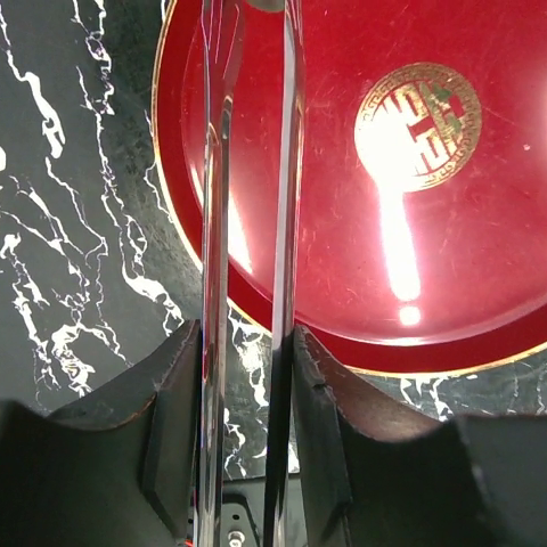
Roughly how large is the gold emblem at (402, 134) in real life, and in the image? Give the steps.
Real size: about 7.1 cm
Opposite edges: (359, 156), (476, 97)
Size in pixels = sqrt((476 - 359)^2 + (156 - 97)^2) = 131 px
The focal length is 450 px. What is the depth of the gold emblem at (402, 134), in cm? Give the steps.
Distance = focal length * real size / size in pixels = 450 * 7.1 / 131 = 24.4 cm
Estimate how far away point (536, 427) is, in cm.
3.3
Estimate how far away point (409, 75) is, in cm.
24.8
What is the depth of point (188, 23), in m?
0.242
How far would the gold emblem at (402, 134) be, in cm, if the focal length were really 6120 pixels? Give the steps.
Distance = focal length * real size / size in pixels = 6120 * 7.1 / 131 = 331.7 cm
